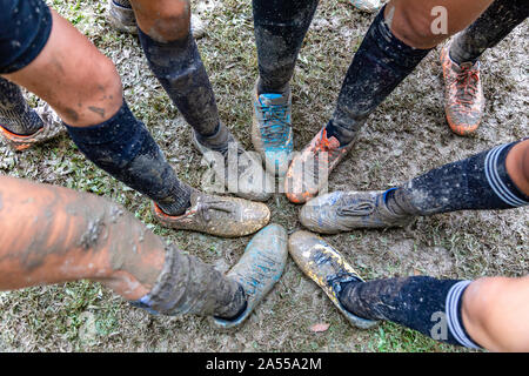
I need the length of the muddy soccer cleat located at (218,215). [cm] 28.9 cm.
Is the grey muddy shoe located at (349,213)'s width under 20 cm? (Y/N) Y.
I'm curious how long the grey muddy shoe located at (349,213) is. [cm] 27.6 cm.
